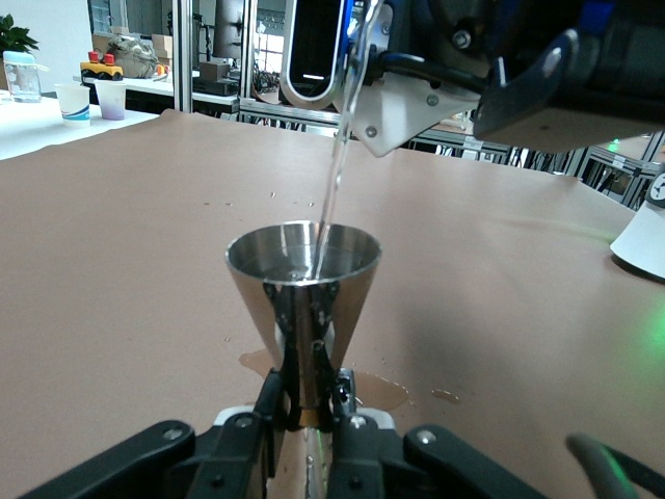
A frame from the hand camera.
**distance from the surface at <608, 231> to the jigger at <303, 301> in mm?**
About 797mm apart.

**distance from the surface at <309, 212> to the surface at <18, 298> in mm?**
About 366mm apart.

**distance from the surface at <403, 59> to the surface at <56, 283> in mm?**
About 341mm apart.

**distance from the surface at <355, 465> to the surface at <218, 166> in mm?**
About 723mm apart.

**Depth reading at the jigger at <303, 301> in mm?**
The jigger at <303, 301> sits about 108mm away.

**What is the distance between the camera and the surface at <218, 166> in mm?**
About 747mm.

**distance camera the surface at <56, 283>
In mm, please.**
About 350mm from the camera.

